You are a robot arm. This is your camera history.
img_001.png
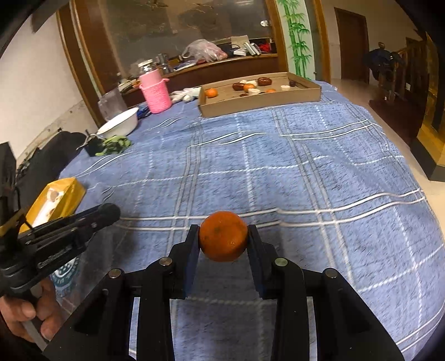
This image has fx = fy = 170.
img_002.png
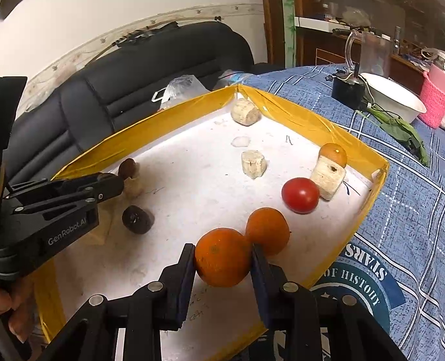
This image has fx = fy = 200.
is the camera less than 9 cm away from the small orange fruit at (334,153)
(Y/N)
N
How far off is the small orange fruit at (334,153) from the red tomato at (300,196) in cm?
About 6.7 cm, straight-line.
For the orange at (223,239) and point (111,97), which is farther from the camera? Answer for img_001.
I think point (111,97).
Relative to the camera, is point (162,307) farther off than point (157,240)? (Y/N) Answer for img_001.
N
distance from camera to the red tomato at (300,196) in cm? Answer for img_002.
Estimated at 14.8 cm.
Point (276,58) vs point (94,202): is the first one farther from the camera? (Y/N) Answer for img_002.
Y
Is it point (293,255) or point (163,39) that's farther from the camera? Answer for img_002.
Point (163,39) is the more distant one.
